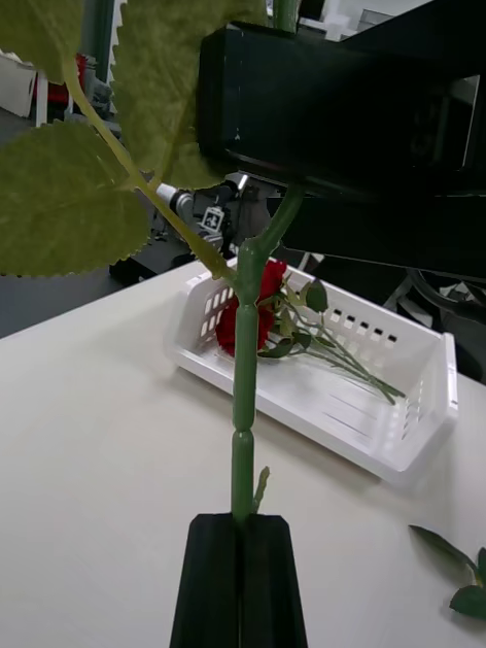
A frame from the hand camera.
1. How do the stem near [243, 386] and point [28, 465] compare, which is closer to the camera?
stem near [243, 386]
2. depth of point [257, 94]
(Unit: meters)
0.078
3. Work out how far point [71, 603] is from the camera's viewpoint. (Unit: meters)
0.301
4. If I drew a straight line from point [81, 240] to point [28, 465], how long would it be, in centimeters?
36.9
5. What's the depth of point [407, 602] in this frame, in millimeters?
375
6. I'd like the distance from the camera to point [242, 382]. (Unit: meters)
0.096
